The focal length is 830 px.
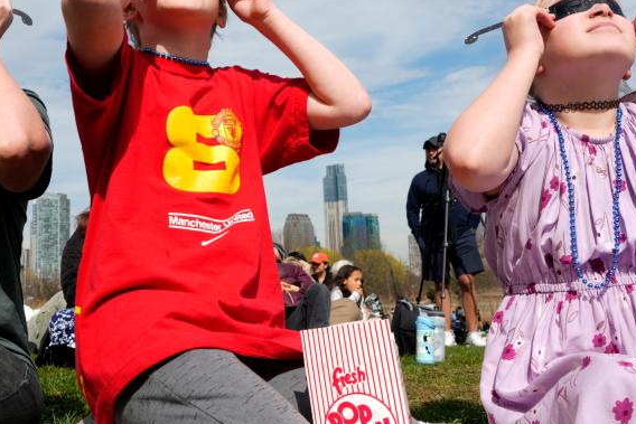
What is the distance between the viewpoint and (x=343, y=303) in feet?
27.4

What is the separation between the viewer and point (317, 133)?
3026mm

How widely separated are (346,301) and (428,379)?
2.57m

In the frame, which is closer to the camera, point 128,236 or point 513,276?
point 128,236

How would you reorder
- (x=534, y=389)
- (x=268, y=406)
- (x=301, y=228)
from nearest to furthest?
(x=268, y=406) < (x=534, y=389) < (x=301, y=228)

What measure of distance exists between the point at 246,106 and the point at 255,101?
2.5 inches

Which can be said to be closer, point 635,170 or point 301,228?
point 635,170

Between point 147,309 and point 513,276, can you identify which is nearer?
point 147,309

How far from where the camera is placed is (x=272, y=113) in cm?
297

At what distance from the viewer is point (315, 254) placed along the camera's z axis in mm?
13175

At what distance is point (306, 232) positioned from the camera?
4962cm

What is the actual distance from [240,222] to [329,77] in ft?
2.14

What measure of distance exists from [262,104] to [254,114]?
5cm

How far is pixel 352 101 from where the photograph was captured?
2.91 m

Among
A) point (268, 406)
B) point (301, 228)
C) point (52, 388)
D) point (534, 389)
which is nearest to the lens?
point (268, 406)

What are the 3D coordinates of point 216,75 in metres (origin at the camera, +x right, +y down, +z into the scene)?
(-0.36, -0.49, 2.90)

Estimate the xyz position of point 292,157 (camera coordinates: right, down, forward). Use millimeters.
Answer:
(-94, -202, 3022)

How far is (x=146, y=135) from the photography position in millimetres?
2621

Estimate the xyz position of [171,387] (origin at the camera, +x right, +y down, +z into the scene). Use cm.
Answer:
(-40, 48, 226)

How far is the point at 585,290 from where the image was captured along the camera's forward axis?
9.14 feet

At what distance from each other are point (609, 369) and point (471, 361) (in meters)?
4.82

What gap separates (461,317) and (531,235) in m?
9.98

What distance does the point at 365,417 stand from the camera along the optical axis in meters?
2.42
